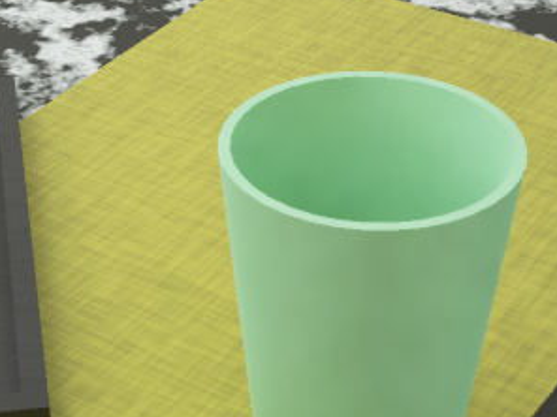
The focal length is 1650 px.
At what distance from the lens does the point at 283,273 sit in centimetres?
39.9

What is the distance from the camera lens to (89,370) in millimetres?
511

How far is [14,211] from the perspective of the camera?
561mm

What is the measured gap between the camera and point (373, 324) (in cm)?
40.0

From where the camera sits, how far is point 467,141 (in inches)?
17.21

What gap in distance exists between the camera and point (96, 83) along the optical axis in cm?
66.6

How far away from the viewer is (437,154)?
446mm
